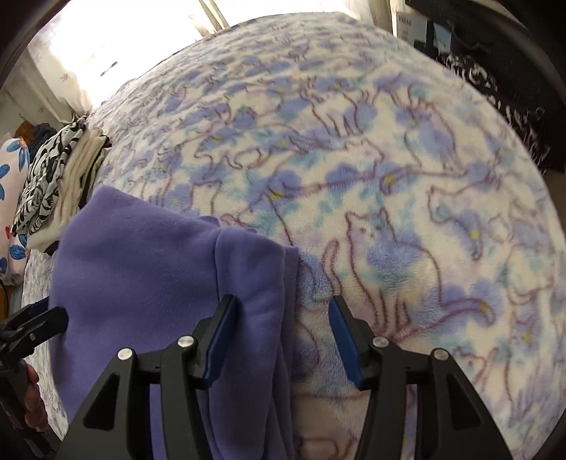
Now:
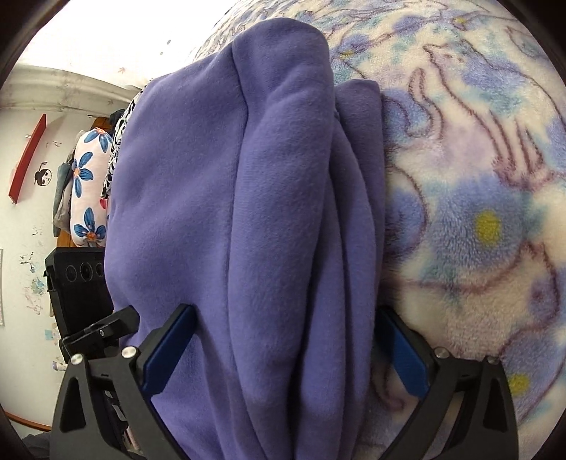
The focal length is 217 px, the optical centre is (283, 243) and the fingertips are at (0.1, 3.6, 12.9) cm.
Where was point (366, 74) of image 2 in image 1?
[289, 228]
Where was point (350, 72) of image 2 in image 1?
[275, 221]
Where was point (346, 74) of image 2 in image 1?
[271, 221]
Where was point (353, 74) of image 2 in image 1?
[278, 224]
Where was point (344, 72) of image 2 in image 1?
[270, 218]
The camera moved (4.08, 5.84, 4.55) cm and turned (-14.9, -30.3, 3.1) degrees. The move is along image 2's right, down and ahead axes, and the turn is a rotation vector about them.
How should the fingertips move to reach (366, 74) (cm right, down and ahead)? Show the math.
In image 1: (289, 228)
Lens distortion: too large to triangulate
Depth ≈ 11.2 cm
Right of the camera ≈ 5.9 cm
Down from the camera ≈ -12.1 cm
Offset = (right, down, depth) - fingertips = (5.9, -12.1, 11.2) - (0.1, 3.6, 12.9) = (5.8, -15.7, -1.7) cm
If I closed now, would that point be between the fingertips? no
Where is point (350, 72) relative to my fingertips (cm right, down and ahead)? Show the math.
In image 1: (275, 221)
Lens distortion: too large to triangulate
Depth ≈ 12.4 cm
Right of the camera ≈ 5.2 cm
Down from the camera ≈ -13.3 cm
Offset = (right, down, depth) - fingertips = (5.2, -13.3, 12.4) - (0.1, 3.6, 12.9) = (5.1, -16.9, -0.5) cm
If I closed now, would that point be between the fingertips? no
